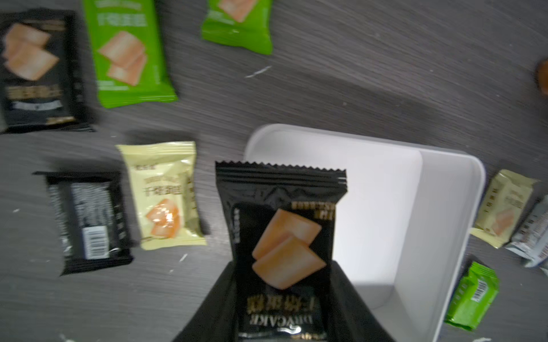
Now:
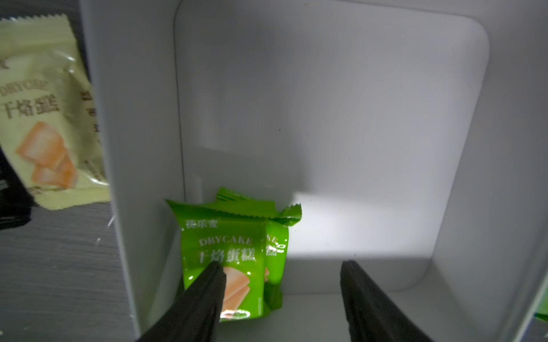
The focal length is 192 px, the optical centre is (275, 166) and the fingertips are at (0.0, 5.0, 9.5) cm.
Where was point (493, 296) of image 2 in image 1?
[425, 310]
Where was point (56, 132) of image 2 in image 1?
[175, 205]
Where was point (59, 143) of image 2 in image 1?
[175, 212]
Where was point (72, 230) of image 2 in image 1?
[155, 264]
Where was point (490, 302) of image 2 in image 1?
[423, 314]
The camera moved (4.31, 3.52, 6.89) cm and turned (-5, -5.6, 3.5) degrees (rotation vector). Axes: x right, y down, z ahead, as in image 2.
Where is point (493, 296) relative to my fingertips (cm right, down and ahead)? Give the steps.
Same point in image 1: (425, 310)
Lens distortion: small
With the camera's turn undone = (425, 310) rotated by (5, 5.6, -3.5) degrees = (456, 286)
Disparity in x = 456 - 493 = -37 px
Pixels from centre = 456 - 275 = 181 px
Depth = (focal length × move right - pixels from centre × move ahead) / disparity = (192 × 4.31 - 181 × 6.89) / (-37) = (827.52 - 1247.09) / (-37) = -419.57 / (-37) = 11.3 cm
Right of the camera ≈ 12.9 cm
Down from the camera ≈ 7.2 cm
From the fingertips = (right, down, depth) - fingertips = (12.9, 7.2, 11.3) - (0.0, 5.0, 9.5) = (12.9, 2.2, 1.8) cm
Between the fingers? no
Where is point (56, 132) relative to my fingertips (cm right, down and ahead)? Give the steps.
Same point in image 1: (175, 205)
Lens distortion: small
With the camera's turn undone = (175, 205) rotated by (5, 5.6, -3.5) degrees = (201, 192)
Disparity in x = 201 - 56 = 145 px
Pixels from centre = 201 - 275 = -74 px
Depth = (focal length × move right - pixels from centre × move ahead) / disparity = (192 × 4.31 - (-74) × 6.89) / 145 = (827.52 - (-509.86)) / 145 = 1337.38 / 145 = 9.2 cm
Right of the camera = (x - centre x) × depth / focal length = (56 - 275) × 9.2 / 192 = -10.5 cm
Down from the camera = (y - centre y) × depth / focal length = (132 - 166) × 9.2 / 192 = -1.6 cm
From the fingertips = (right, down, depth) - fingertips = (-10.5, -1.6, 9.2) - (0.0, 5.0, 9.5) = (-10.5, -6.6, -0.3) cm
Between the fingers? no
